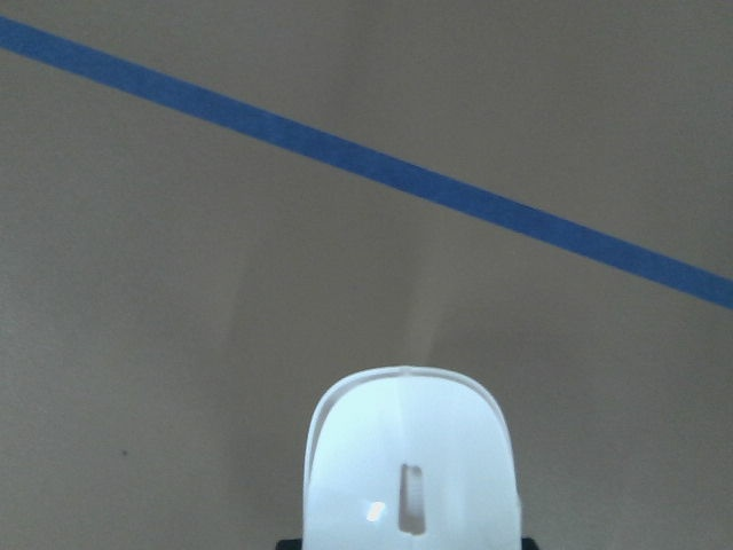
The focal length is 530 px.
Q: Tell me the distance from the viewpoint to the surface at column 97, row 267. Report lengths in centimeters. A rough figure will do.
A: Roughly 19 cm from the viewpoint.
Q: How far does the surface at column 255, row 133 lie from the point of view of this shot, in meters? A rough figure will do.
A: Roughly 0.19 m.
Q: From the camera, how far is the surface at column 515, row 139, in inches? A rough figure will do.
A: About 8 in from the camera.
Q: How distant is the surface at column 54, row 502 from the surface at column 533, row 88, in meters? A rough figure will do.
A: I'd say 0.23 m.
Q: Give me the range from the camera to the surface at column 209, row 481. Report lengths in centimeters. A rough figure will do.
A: Estimated at 19 cm.
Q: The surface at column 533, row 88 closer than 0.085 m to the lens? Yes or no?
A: no
